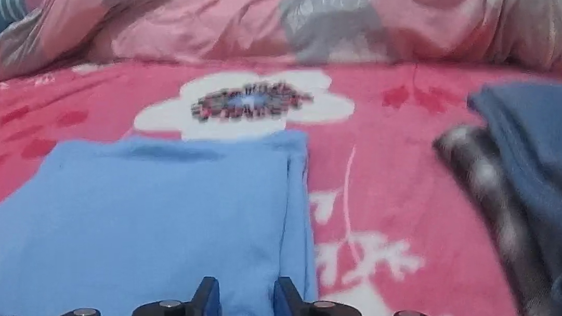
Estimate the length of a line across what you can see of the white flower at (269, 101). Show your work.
Physical span ≈ 24.3 cm
Endpoints: (140, 112), (343, 96)
Span in the image = sqrt((343 - 140)^2 + (112 - 96)^2) = 204 px
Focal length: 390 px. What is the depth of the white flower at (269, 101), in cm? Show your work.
Depth = focal length * physical span / span in the image = 390 * 24.3 / 204 = 46.5 cm
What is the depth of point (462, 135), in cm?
25.6
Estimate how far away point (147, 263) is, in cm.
19.2
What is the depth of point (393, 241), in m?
0.201
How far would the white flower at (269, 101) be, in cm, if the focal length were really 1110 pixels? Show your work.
Depth = focal length * physical span / span in the image = 1110 * 24.3 / 204 = 132.2 cm
